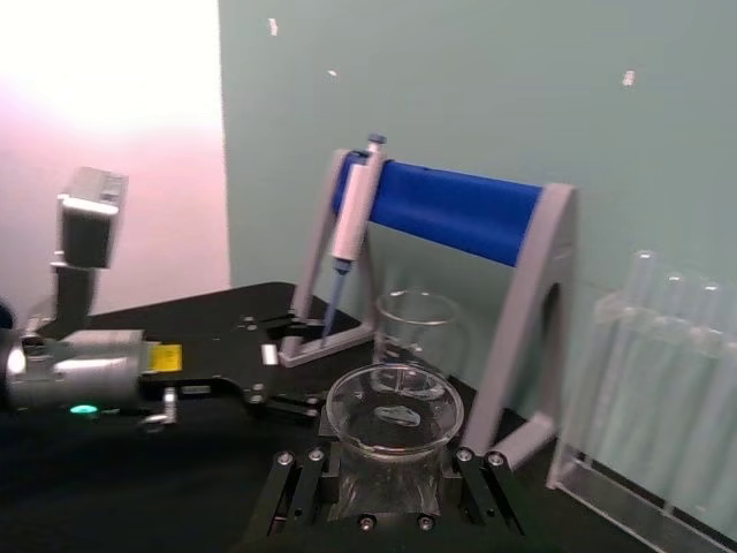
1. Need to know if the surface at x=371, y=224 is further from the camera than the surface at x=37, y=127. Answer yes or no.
no
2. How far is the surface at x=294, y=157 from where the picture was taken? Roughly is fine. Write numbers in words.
seven hundred ninety-seven millimetres
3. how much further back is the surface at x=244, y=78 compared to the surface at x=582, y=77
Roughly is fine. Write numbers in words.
four hundred seventy-eight millimetres
